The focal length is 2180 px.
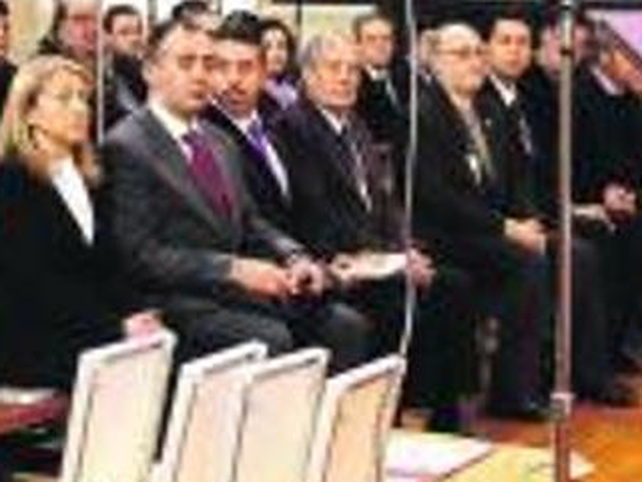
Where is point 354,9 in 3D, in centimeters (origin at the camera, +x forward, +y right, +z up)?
(1188, 18, 126)

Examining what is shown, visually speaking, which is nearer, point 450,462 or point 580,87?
point 450,462

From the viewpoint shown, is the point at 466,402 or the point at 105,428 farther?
the point at 466,402

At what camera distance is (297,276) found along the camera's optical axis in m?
5.85

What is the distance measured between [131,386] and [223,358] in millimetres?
132

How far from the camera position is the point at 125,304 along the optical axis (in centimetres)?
562

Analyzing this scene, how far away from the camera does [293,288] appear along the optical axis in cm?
581

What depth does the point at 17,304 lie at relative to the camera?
17.2 feet

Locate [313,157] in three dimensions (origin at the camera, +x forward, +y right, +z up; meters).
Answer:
(6.51, -0.02, 0.25)

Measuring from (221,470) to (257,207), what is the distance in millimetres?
3465

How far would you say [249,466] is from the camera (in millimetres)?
2851

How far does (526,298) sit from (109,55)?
273cm

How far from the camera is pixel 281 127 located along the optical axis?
21.4 feet

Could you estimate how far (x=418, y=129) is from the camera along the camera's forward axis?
22.8ft

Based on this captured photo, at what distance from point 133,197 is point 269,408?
284 centimetres

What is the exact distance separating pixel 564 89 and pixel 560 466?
48cm

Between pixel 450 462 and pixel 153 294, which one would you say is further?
pixel 153 294

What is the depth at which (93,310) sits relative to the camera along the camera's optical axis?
533 centimetres

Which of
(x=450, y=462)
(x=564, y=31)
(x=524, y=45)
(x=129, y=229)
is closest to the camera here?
(x=564, y=31)

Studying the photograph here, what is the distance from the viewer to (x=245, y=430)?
2.82 meters

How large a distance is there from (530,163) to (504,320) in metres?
0.89

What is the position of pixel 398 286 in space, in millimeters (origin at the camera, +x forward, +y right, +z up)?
(6452, 228, -133)

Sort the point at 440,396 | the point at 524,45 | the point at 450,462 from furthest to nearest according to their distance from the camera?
1. the point at 524,45
2. the point at 440,396
3. the point at 450,462
